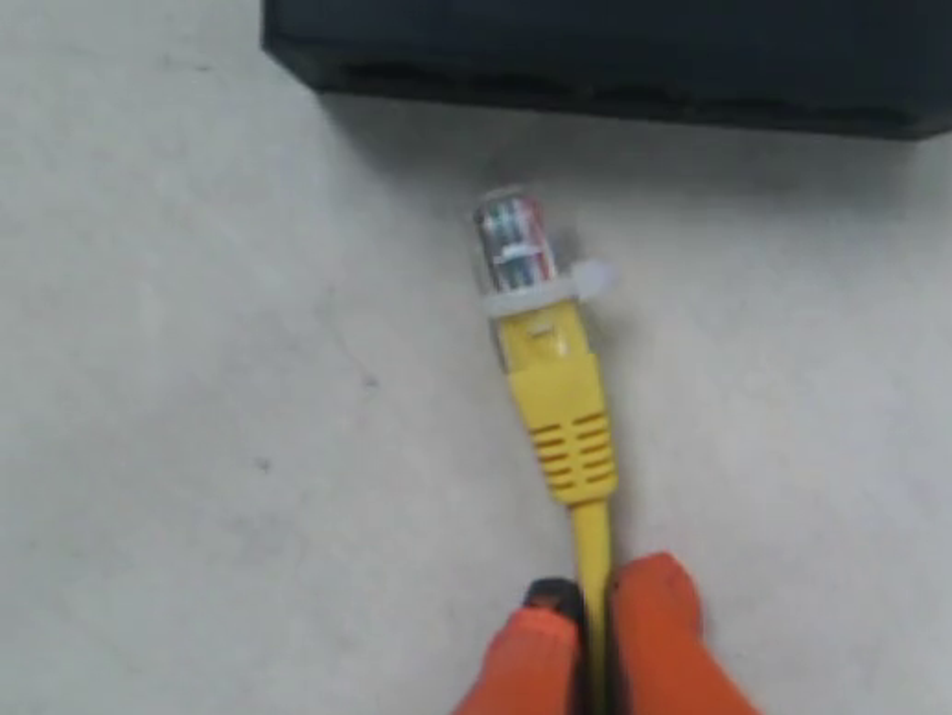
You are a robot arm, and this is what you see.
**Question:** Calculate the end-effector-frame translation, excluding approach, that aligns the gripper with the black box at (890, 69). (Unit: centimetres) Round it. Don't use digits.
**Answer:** Right: three centimetres, up: seven centimetres

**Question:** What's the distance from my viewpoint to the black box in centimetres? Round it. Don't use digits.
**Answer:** Ten centimetres

